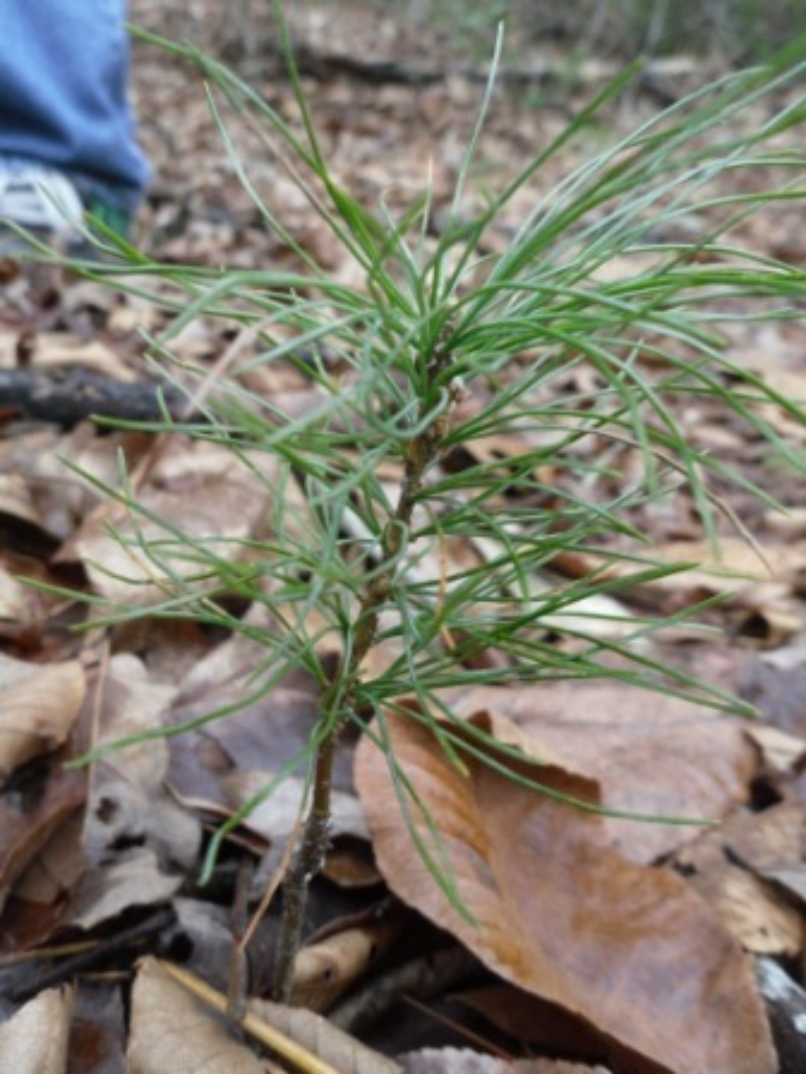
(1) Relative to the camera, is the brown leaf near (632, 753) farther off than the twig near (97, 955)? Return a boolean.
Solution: true
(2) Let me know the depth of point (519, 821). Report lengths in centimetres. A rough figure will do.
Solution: 43 cm
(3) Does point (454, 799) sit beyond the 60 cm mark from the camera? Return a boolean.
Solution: false
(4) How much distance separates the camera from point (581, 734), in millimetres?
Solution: 503 mm
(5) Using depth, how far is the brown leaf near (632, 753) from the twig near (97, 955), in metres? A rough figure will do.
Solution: 0.18 m
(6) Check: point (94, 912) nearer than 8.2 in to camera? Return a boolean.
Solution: false
